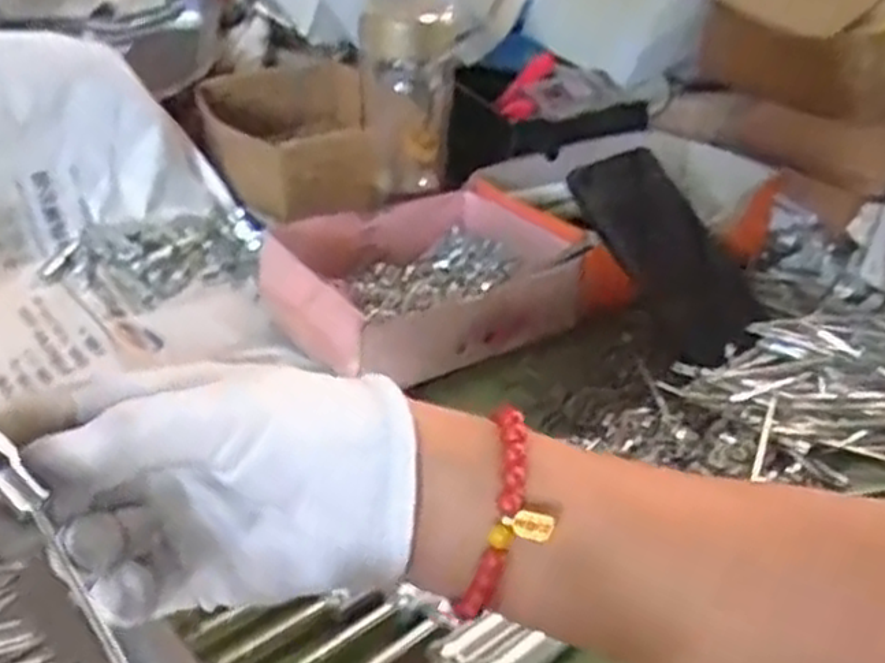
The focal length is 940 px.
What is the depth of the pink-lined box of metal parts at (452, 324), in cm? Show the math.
Opposite edges: (261, 297), (582, 234)
Physical size ~ 21.4 cm
Size in pixels = sqrt((582 - 261)**2 + (297 - 234)**2) = 327 px
Distance = focal length * physical size / size in pixels = 940 * 21.4 / 327 = 61.5 cm
